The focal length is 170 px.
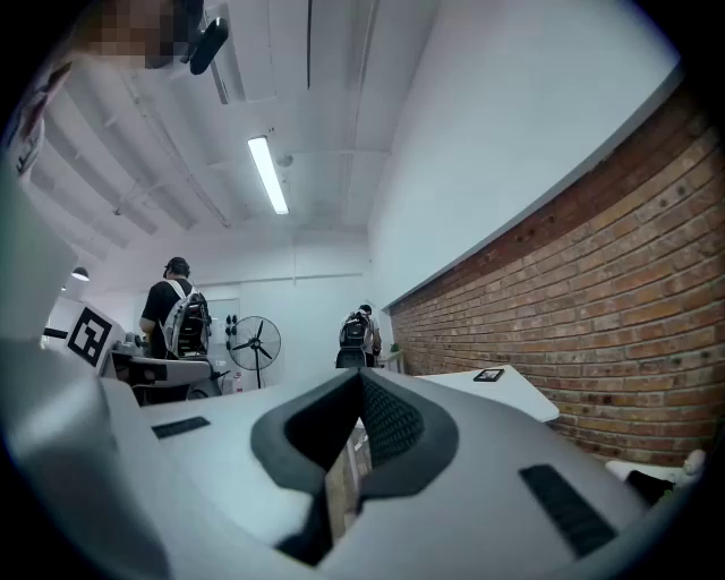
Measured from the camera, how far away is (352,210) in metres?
2.859

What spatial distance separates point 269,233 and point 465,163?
11.061 ft

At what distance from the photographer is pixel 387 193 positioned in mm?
2021

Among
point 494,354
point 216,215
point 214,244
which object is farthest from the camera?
point 214,244

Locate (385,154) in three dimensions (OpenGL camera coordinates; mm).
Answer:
(298, 1583, -1748)

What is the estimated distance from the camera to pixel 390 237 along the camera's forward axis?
2.111 metres

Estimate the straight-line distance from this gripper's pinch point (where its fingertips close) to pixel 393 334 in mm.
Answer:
2731

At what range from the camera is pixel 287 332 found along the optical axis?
8.704 ft

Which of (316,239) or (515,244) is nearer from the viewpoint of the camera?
(515,244)

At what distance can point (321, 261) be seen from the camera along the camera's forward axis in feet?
10.110

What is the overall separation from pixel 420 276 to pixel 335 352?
192.5 cm

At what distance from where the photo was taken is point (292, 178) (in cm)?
215.8

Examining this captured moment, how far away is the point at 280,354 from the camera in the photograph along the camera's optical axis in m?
2.532

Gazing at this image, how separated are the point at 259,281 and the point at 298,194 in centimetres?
166.1

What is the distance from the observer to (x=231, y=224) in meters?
2.999

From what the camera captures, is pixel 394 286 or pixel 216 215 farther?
pixel 216 215

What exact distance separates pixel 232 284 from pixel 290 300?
3.952 ft

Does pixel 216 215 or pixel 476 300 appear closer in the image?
pixel 476 300

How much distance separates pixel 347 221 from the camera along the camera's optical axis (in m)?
3.150

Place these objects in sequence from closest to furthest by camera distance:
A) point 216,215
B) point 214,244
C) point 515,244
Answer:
point 515,244, point 216,215, point 214,244

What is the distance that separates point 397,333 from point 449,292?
1432 millimetres

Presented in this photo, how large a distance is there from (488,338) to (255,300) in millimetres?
3227

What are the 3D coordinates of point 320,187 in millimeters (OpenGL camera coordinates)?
(-637, 1529, -2397)

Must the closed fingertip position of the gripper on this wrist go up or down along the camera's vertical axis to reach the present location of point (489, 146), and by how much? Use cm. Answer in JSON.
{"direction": "up", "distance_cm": 72.4}

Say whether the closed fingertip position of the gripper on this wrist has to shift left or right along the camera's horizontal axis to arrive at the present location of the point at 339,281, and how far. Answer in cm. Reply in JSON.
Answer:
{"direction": "left", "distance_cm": 38.3}

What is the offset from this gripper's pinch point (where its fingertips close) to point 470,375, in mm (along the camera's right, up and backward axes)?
(573, -411, -625)

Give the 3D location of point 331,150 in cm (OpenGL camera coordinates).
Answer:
(-34.0, 155.9, -163.9)
